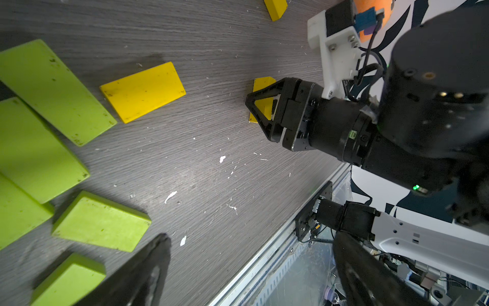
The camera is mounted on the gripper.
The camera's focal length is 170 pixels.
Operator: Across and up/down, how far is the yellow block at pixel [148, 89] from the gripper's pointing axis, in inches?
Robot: left 3.5; up 2.5
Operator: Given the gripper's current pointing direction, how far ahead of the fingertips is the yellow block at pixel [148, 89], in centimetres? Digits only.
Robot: 9.3
